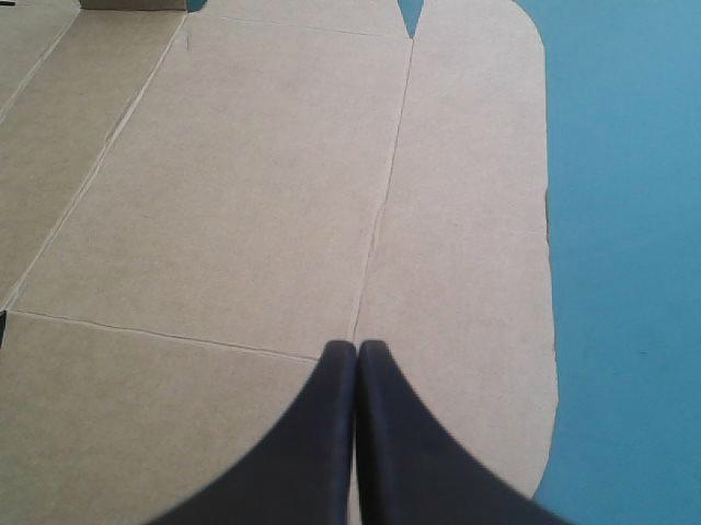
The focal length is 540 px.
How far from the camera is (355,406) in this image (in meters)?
0.095

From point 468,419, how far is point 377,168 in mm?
155

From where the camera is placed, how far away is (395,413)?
87 mm

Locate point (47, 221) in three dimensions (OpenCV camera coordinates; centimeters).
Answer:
(-17.1, -0.9, 30.9)

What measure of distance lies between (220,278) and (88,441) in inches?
3.74

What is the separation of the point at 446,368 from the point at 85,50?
0.341m

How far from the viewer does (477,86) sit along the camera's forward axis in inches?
14.65

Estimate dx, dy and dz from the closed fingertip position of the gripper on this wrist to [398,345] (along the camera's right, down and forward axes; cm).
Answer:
(2.3, 2.1, 14.3)

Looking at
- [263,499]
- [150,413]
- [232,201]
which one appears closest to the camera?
[263,499]

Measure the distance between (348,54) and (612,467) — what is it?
304 millimetres

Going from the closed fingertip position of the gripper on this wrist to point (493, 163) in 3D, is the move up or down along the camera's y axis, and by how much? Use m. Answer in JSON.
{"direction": "up", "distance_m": 0.077}

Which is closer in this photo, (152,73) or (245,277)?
(245,277)

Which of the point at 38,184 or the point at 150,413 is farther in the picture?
the point at 38,184

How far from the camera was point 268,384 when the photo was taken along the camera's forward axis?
25.4 centimetres

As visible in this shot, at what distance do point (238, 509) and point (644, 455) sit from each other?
0.231 m

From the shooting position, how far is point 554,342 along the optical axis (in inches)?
10.44

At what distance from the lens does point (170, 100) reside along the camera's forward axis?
1.207 feet

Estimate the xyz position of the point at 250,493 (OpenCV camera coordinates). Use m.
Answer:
(-0.012, 0.030, 0.065)

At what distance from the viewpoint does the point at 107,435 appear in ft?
0.796

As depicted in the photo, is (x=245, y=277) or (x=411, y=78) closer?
(x=245, y=277)

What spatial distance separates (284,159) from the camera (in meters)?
0.336

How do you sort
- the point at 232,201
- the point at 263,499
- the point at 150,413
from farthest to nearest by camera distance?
the point at 232,201
the point at 150,413
the point at 263,499

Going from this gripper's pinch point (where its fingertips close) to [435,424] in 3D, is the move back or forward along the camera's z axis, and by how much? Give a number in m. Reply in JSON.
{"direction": "back", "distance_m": 0.037}

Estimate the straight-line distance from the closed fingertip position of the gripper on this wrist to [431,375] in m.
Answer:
0.143

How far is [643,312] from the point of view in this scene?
10.74 inches

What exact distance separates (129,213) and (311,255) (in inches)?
4.31

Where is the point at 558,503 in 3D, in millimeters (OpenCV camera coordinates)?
(86, 111, 226)
